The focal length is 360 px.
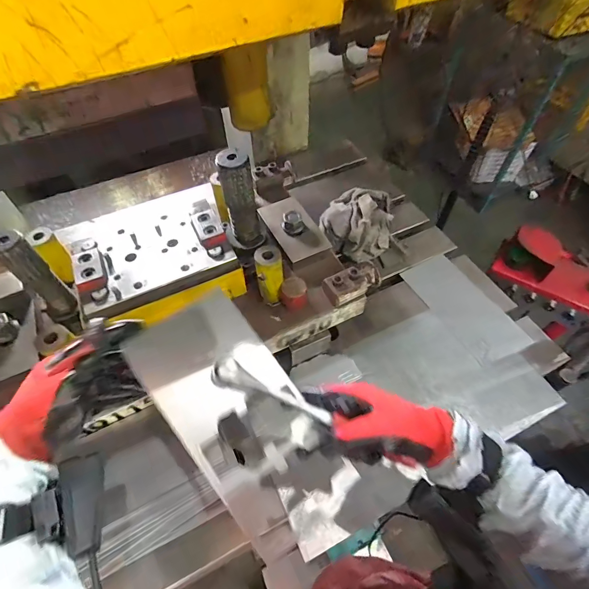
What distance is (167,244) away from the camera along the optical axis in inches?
22.16

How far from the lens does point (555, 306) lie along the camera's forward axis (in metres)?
1.127

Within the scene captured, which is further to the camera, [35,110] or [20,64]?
[35,110]

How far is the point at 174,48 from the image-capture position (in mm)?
116

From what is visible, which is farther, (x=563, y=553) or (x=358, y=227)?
(x=358, y=227)

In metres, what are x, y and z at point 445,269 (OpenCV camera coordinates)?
(0.332, -0.054, 0.799)

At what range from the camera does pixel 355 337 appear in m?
0.735

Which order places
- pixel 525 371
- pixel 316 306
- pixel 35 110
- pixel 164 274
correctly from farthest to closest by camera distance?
1. pixel 525 371
2. pixel 316 306
3. pixel 164 274
4. pixel 35 110

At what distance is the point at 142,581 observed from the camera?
53.4 cm

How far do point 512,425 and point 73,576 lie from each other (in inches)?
24.99

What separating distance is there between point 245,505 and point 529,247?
105.3 cm

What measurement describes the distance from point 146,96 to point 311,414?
337 millimetres

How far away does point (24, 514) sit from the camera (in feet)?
0.883

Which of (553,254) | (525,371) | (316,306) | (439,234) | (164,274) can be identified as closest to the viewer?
(164,274)

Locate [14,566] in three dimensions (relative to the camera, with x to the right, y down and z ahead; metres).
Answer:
(-0.195, 0.189, 0.253)

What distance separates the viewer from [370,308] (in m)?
0.719

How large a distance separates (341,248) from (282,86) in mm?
454

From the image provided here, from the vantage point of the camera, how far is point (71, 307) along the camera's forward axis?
0.546 metres

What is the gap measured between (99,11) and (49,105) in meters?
0.261

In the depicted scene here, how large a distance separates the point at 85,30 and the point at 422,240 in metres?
0.868

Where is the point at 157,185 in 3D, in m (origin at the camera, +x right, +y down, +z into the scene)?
(-0.494, -0.395, 1.315)

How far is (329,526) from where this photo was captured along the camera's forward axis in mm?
525

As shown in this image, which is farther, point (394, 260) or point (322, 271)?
point (394, 260)
